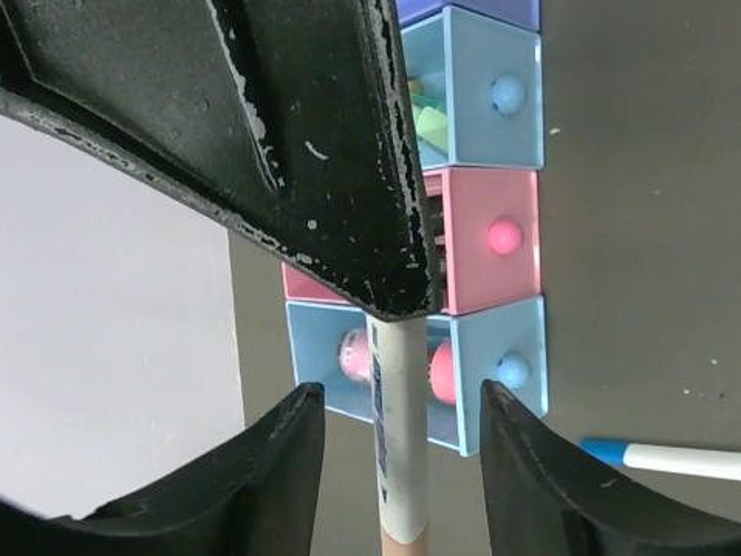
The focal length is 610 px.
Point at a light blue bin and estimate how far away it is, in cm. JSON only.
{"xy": [474, 64], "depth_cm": 30.0}
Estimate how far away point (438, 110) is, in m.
0.37
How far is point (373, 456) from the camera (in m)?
0.50
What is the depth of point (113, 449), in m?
0.58
